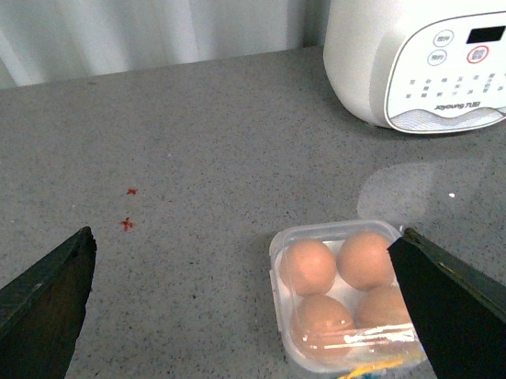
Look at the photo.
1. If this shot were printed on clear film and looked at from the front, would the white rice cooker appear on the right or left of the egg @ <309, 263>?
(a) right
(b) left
a
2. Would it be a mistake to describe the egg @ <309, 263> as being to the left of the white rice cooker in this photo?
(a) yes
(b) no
b
